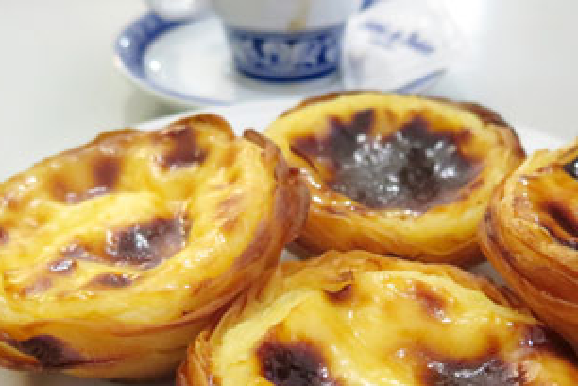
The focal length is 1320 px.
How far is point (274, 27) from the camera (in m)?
0.414
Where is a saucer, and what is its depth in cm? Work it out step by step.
Pixel: (203, 67)
Edge pixels: (116, 48), (433, 82)
Size in pixels = sqrt((433 - 116)^2 + (82 - 48)^2) = 319 px
Physical size ≈ 10.6 cm
Depth = focal length * physical size / size in pixels = 1320 * 10.6 / 319 = 43.9 cm
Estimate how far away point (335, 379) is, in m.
0.271
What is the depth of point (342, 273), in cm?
29.1
